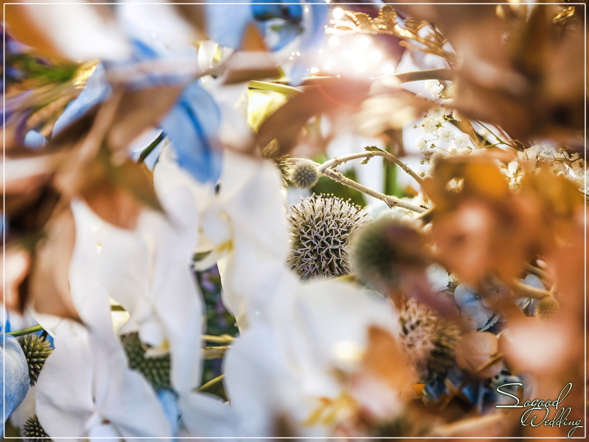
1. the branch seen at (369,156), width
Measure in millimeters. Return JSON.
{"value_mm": 4}
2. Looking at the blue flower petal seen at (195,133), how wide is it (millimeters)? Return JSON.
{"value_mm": 21}
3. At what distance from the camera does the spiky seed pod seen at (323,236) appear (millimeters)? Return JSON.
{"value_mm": 184}
